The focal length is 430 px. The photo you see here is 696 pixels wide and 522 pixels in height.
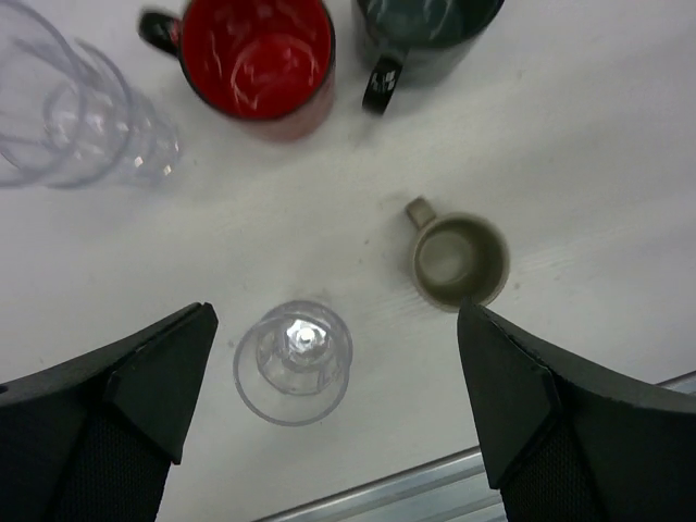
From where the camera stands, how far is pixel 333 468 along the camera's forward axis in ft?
1.141

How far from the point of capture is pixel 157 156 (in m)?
0.292

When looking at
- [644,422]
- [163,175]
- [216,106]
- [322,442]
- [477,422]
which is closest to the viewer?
[644,422]

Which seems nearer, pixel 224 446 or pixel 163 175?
pixel 163 175

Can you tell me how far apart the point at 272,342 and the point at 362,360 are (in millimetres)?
73

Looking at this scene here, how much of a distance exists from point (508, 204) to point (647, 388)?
0.265m

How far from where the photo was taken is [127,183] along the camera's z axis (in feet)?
0.978

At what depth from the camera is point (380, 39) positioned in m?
0.246

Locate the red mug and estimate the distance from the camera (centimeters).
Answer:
(258,57), 29.7 centimeters

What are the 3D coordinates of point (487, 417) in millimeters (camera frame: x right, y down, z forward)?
(39, 44, 122)

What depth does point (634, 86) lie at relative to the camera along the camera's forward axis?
12.40 inches

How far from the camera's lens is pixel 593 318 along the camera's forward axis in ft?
1.092

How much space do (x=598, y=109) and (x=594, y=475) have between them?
31.9cm

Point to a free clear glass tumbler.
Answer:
(293, 361)

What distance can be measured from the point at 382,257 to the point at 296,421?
150mm

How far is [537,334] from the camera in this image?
33.5 centimetres

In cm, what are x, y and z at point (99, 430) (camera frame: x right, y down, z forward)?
(-5.1, 3.3, 8.4)

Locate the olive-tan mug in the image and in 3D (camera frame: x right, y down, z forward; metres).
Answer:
(459, 261), at (0.080, -0.002, 0.324)

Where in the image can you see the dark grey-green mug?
(431, 27)

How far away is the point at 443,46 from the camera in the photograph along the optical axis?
0.234 metres

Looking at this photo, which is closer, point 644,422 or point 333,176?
point 644,422
